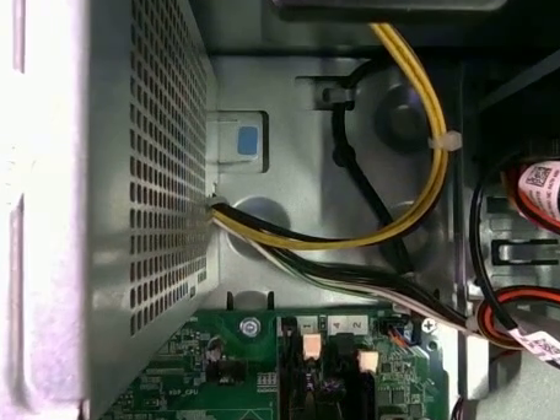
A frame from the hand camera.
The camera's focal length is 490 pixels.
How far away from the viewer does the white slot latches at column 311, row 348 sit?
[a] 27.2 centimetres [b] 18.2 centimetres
[b]
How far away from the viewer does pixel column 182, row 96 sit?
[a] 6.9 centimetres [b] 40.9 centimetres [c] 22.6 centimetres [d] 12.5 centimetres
[d]
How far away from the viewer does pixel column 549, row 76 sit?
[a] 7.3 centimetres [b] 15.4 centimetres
[b]
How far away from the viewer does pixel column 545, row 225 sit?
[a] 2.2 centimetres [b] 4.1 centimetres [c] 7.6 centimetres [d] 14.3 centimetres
[d]
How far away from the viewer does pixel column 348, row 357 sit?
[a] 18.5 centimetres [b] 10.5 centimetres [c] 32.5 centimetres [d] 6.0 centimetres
[a]
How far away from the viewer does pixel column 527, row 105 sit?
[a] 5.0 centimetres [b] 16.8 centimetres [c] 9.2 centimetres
[b]
